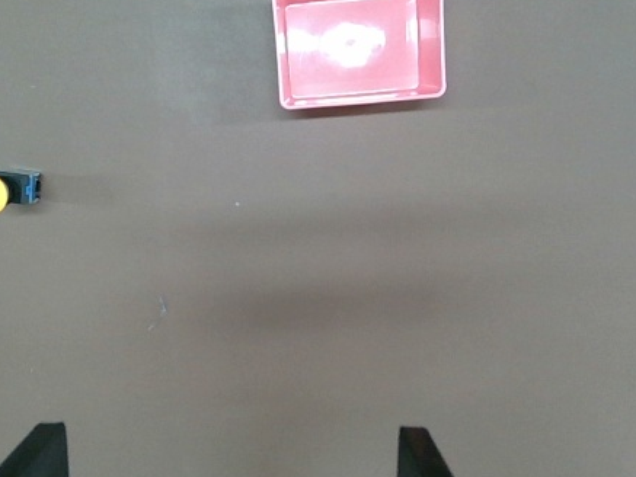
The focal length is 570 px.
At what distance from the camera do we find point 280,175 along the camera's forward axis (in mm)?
576

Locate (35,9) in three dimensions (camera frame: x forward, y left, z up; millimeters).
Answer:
(532, 278, 226)

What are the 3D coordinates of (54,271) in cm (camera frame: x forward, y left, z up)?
(58.9, 28.5, -3.6)

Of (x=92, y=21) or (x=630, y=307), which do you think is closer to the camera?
(x=92, y=21)

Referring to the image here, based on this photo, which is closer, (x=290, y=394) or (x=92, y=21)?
(x=92, y=21)

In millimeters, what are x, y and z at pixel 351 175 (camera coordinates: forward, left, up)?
(579, -33, 65)

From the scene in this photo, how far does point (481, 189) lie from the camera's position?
58.7 cm

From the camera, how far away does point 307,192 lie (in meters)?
0.581

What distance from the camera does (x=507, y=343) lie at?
0.624 meters

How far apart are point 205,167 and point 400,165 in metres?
0.199

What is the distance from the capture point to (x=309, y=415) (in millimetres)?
635

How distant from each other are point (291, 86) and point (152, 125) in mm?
147

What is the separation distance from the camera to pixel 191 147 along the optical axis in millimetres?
567

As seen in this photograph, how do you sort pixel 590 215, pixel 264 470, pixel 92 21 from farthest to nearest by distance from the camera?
pixel 264 470 → pixel 590 215 → pixel 92 21

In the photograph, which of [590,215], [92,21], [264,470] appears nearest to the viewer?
[92,21]

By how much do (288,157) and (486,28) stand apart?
228 mm

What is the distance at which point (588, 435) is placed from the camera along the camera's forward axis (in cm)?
65.2

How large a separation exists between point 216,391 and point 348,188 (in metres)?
0.270

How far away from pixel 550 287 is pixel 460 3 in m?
0.304

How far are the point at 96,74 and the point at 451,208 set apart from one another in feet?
1.263

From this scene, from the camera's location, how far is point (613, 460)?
0.659 meters

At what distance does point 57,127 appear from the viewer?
1.827 feet
